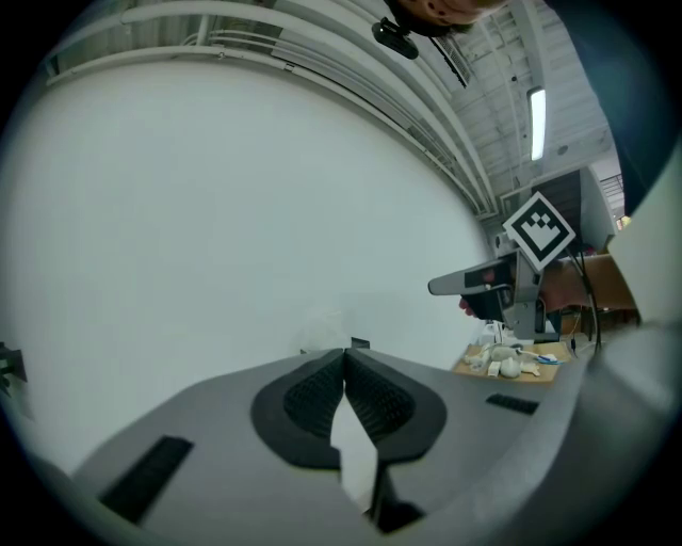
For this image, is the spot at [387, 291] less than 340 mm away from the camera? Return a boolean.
False

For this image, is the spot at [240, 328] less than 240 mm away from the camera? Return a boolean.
False

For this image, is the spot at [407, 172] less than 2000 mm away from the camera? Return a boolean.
True

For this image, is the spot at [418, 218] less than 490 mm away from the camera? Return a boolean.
False

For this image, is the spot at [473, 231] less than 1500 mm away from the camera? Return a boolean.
False

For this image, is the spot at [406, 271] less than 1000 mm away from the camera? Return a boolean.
True

